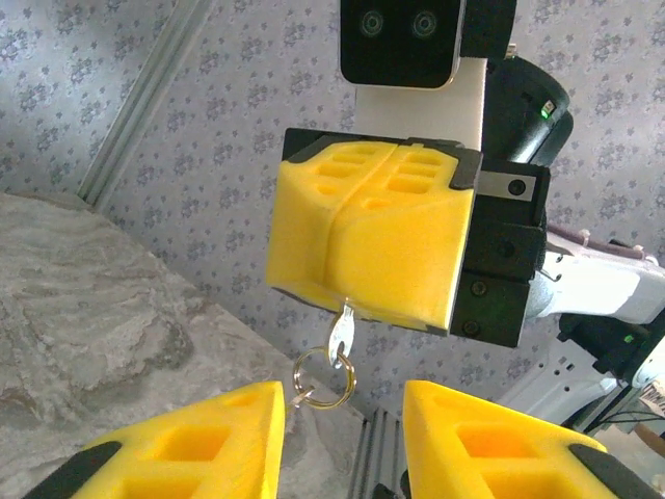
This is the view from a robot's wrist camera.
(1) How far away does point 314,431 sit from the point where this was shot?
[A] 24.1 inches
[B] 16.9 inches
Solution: A
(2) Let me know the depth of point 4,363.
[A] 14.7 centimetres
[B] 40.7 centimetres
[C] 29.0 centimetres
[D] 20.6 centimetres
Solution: B
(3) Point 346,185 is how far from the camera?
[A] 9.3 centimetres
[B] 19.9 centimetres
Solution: A
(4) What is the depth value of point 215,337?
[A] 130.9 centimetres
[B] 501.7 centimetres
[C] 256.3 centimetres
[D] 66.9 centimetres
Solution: D
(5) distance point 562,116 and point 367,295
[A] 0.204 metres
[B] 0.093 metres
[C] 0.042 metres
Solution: A
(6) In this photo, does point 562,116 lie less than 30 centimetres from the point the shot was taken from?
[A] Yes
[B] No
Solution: A
